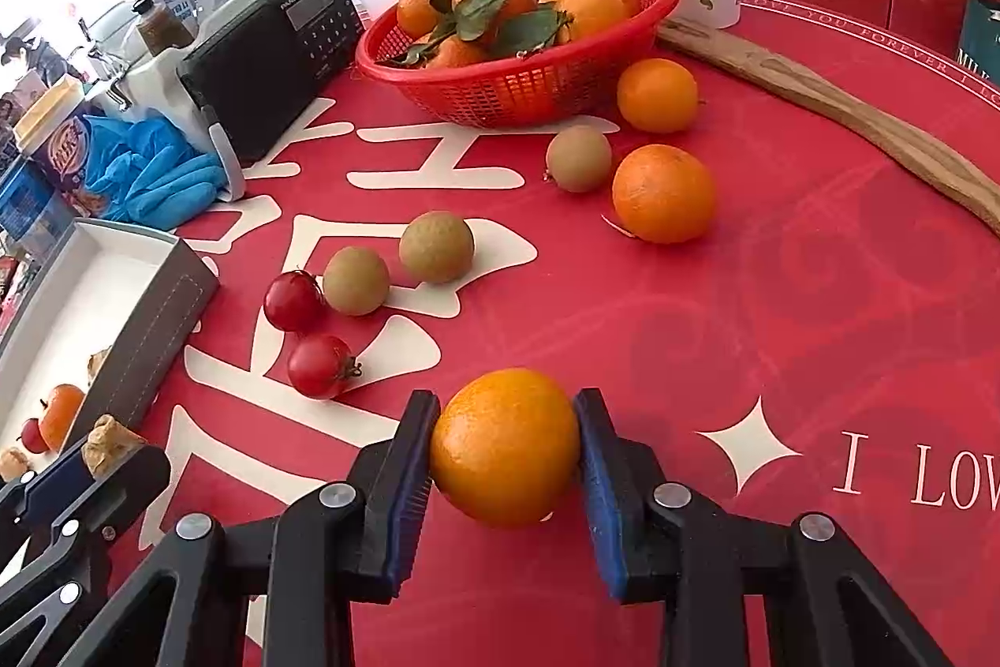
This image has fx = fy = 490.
<question>From where this photo was taken, how far away is the orange located at (x=507, y=437)?</question>
<answer>It's roughly 9.4 cm from the lens.</answer>
<question>Can I get the width of the orange located at (x=507, y=437)?</question>
<answer>3.2 cm</answer>
<question>farther from camera: the small red fruit located at (x=323, y=363) or the tray located at (x=126, y=288)?</question>
<answer>The tray, I'd say.</answer>
<question>What is the direct line distance between the tray located at (x=126, y=288) and the orange located at (x=507, y=437)?</question>
<answer>Roughly 29.1 cm in a straight line.</answer>
